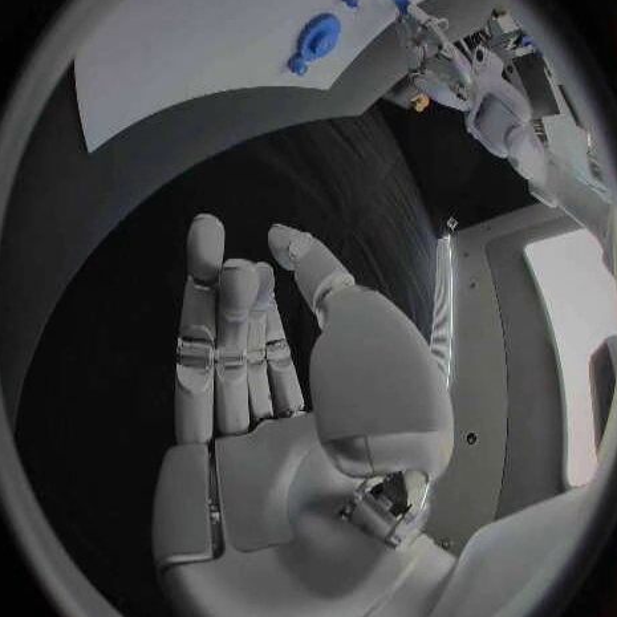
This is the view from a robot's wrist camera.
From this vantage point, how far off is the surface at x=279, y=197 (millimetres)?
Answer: Around 737 mm.
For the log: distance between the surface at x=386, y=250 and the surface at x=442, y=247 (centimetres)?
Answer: Best guess: 217.1 cm.
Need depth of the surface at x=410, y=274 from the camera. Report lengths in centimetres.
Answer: I'd say 159.5 cm.
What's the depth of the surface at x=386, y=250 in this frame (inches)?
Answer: I'd estimate 51.7 in.
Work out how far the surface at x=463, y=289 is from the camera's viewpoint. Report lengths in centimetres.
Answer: It's 187.4 cm away.
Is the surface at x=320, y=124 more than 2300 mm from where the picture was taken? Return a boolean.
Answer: False
